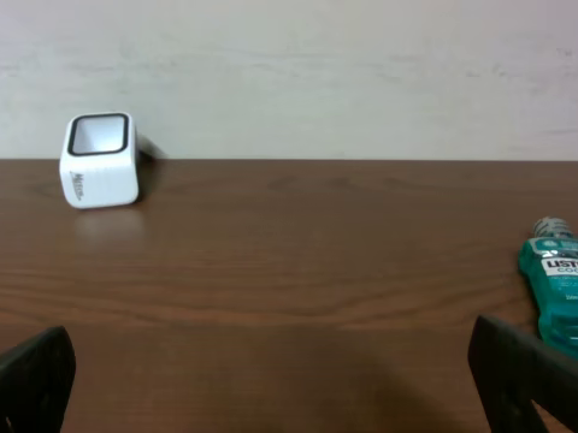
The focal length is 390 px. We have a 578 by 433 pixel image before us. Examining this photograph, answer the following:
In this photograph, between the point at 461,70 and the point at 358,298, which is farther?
the point at 461,70

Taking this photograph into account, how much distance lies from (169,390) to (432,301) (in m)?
0.228

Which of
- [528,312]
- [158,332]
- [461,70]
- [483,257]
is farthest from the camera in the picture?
[461,70]

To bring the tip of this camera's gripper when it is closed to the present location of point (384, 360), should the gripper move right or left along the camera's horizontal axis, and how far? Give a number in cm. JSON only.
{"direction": "right", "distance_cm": 7.7}

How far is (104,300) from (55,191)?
24.4 centimetres

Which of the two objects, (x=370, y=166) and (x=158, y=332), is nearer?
(x=158, y=332)

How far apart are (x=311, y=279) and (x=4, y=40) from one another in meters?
0.520

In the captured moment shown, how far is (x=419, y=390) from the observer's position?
0.273 m

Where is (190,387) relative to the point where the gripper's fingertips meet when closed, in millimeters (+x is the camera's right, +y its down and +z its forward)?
(-62, 84, 171)

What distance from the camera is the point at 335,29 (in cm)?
50.0

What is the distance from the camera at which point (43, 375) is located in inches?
3.06

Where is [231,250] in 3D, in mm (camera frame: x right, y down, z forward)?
(-59, 35, 400)

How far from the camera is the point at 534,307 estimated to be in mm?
346

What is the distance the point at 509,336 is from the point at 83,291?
348mm

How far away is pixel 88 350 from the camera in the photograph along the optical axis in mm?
288

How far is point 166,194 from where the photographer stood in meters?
0.497

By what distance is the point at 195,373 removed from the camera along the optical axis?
0.276 meters

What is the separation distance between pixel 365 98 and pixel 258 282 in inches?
12.61

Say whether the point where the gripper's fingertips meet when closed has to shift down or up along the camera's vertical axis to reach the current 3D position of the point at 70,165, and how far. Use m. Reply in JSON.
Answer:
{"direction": "up", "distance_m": 0.093}

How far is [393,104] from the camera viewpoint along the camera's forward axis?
1.805ft

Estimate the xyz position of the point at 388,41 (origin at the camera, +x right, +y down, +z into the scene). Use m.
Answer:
(0.127, -0.225, 0.509)

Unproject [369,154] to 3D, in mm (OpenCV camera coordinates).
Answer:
(118, -92, 589)

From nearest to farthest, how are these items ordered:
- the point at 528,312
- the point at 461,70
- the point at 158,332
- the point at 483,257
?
the point at 158,332 → the point at 528,312 → the point at 483,257 → the point at 461,70

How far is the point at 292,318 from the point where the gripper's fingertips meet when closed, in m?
0.236

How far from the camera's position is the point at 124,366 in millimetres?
277

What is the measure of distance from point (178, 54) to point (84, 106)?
0.163 metres

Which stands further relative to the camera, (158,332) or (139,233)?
(139,233)
